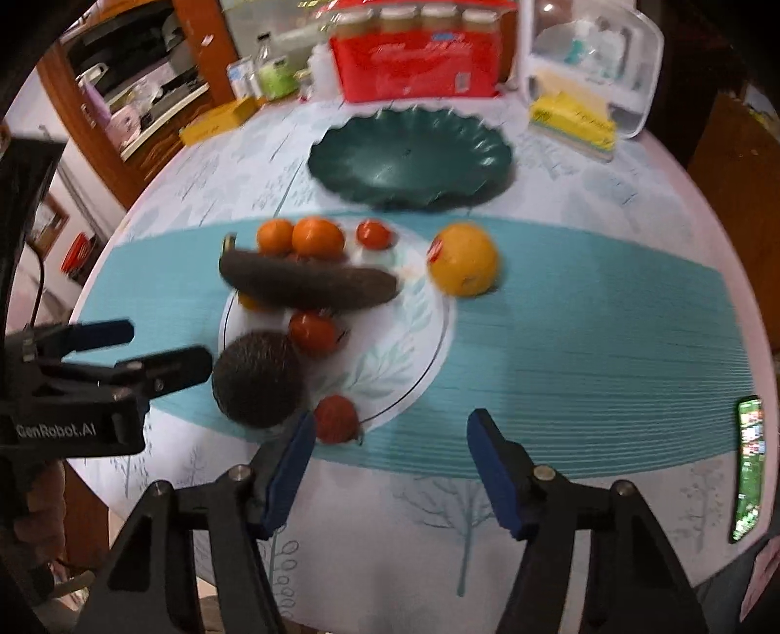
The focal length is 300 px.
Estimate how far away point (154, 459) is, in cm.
19.2
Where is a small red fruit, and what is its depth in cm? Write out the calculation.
Pixel: (336, 419)
Opposite edges: (333, 394), (340, 443)
Size in the image = √((340 - 333)² + (443 - 394)²) = 49 px
Physical size ≈ 3.1 cm
Distance = focal length · physical size / size in the image = 300 · 3.1 / 49 = 19.0 cm
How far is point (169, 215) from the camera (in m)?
0.353
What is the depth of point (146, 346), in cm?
24.6
